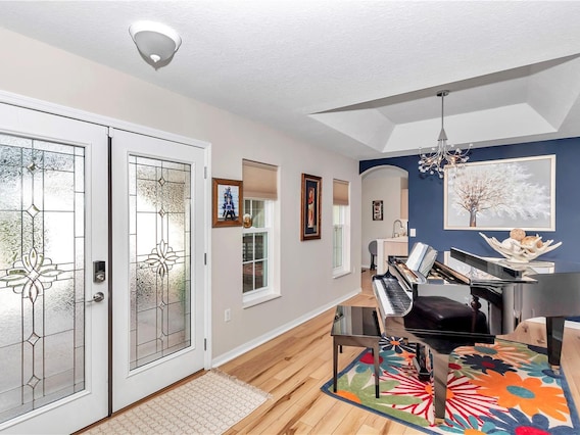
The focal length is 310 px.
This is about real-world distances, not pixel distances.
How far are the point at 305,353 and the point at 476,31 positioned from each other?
298cm

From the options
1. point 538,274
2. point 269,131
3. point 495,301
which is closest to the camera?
point 495,301

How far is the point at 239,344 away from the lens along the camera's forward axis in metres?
3.21

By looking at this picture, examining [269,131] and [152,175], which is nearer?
[152,175]

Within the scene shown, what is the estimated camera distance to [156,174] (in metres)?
2.50

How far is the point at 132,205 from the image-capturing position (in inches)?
92.7

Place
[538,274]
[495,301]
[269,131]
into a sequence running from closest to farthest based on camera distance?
[495,301], [538,274], [269,131]

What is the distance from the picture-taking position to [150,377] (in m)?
2.48

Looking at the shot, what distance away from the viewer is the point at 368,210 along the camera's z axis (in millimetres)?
8666

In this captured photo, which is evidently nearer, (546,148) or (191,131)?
(191,131)

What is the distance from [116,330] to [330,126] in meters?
2.83

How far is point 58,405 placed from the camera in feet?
6.49

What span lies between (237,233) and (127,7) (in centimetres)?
208

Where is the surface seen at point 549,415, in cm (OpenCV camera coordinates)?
(184, 139, 216)

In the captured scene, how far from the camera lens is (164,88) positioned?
8.29ft

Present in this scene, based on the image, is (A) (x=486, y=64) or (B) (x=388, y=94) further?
(B) (x=388, y=94)

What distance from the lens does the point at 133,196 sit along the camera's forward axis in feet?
7.72

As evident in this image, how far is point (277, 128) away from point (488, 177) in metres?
3.13

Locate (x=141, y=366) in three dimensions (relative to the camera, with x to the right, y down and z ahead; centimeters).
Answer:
(-116, 116, 243)

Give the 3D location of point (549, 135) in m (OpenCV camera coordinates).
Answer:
(3.17, -1.00, 3.72)

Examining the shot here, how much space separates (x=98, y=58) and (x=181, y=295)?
1.88 metres

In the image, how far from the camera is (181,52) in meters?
1.98

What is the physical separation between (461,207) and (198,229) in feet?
12.6
